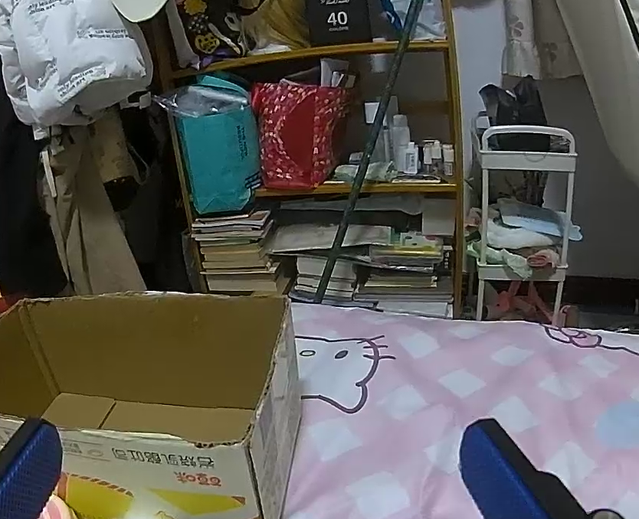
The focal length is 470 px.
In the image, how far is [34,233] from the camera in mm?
1021

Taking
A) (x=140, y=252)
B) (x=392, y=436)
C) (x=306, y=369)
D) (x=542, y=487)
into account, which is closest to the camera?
(x=542, y=487)

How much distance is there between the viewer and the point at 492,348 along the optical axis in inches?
17.94

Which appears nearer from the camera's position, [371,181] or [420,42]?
[420,42]

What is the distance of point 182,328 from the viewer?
1.147 feet

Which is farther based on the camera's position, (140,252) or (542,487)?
(140,252)

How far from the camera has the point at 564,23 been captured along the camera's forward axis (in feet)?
3.110

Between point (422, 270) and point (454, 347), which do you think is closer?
point (454, 347)

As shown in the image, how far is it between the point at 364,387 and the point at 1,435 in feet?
0.965

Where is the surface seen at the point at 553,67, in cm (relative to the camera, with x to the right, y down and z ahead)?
(60.2, -48.4, 102.0)

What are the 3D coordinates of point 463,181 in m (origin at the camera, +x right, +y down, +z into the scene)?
(0.354, -0.192, 1.106)

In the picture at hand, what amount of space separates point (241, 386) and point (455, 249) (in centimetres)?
87.0

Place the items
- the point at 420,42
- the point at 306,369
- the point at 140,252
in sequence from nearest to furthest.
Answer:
1. the point at 306,369
2. the point at 420,42
3. the point at 140,252

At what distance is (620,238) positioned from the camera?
121.4 centimetres

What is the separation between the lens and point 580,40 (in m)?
0.849

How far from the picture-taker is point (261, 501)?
0.733 feet

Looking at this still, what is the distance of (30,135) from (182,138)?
0.384 meters

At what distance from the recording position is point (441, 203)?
3.687 feet

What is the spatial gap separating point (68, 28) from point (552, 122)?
46.29 inches

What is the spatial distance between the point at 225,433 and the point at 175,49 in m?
1.000

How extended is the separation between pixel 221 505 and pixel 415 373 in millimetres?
239

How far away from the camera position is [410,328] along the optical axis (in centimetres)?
49.8

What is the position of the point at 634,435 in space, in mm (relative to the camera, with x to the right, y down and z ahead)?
(266, 138, 307)
